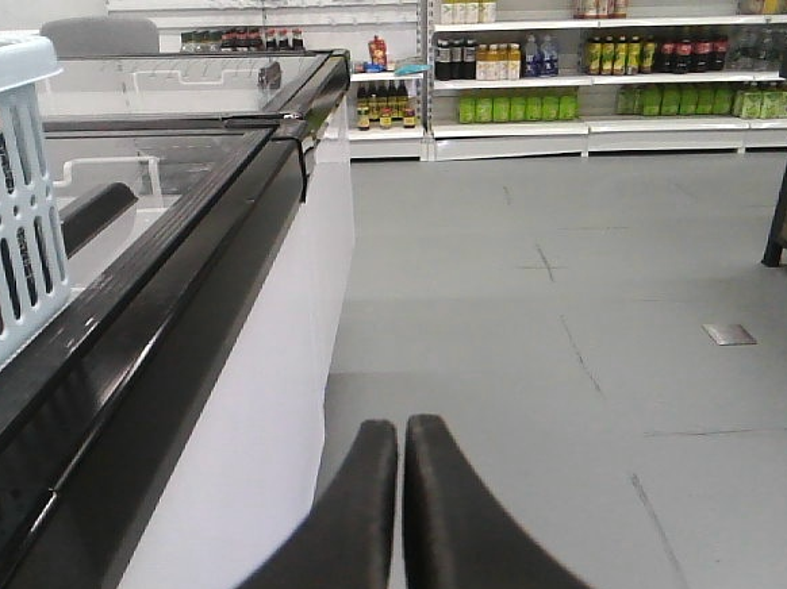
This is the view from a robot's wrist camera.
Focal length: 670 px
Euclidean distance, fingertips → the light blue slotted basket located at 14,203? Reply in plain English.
My estimate: 30.8 cm.
